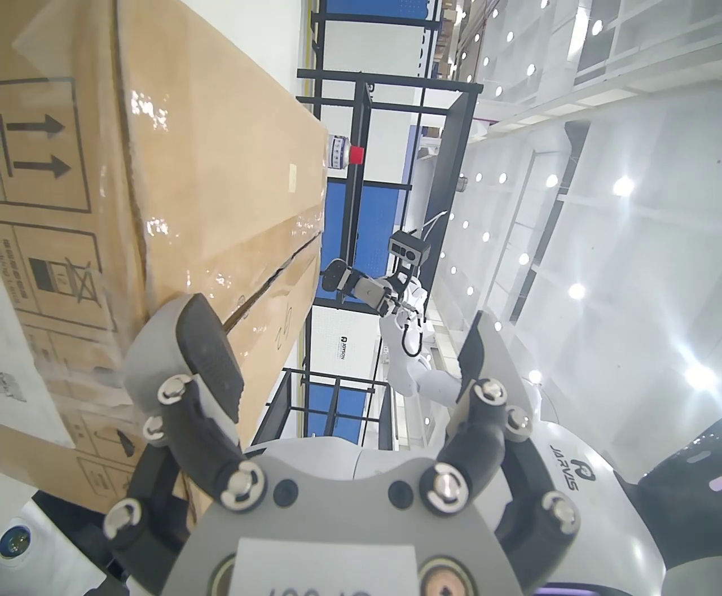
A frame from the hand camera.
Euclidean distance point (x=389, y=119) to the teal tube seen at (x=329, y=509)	Not found.
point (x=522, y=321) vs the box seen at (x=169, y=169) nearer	The box seen at (x=169, y=169).
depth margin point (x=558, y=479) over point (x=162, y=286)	26.2 cm.
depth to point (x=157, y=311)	8.1 cm.
